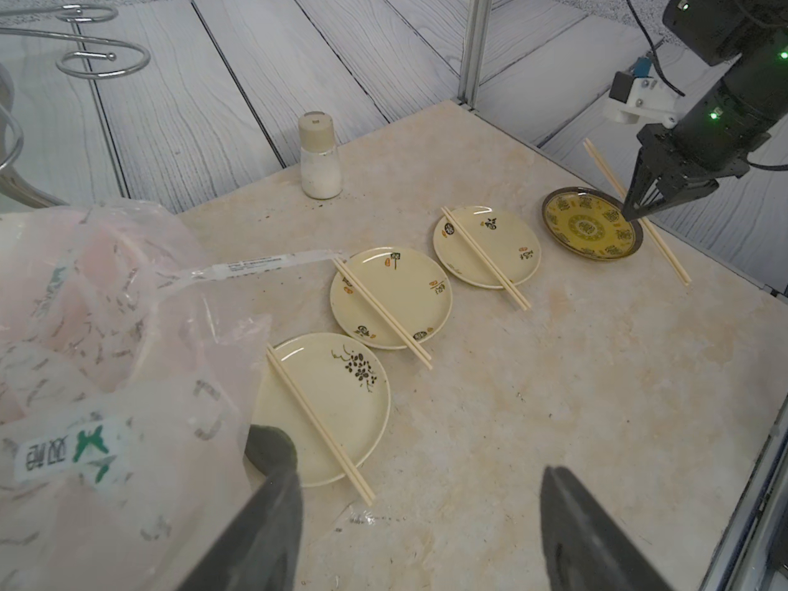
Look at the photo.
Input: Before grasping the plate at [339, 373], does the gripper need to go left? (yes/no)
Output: Yes
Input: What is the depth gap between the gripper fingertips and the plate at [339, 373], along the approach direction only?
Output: Approximately 27.6 cm
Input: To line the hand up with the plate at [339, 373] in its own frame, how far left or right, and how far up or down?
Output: Left 7.4 cm, then down 22.6 cm
